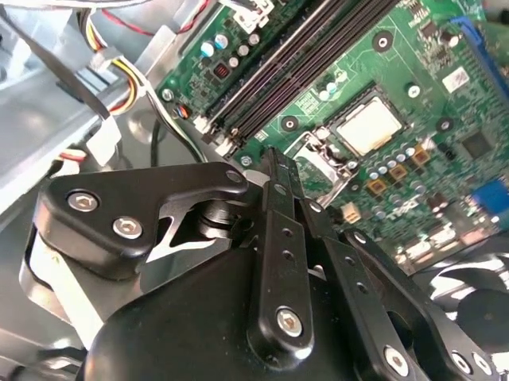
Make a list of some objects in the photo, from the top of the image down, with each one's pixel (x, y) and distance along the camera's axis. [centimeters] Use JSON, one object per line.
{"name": "red wire", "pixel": [109, 15], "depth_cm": 19.6}
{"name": "white plastic connector", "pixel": [249, 21], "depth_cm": 16.2}
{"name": "multicolored wire bundle", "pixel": [138, 82], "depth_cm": 19.3}
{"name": "green motherboard", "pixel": [416, 109], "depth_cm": 20.9}
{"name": "white plastic connector", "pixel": [201, 124], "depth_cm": 20.0}
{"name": "white plastic connector", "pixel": [224, 148], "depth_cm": 21.3}
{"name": "white plastic connector", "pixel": [351, 213], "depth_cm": 24.8}

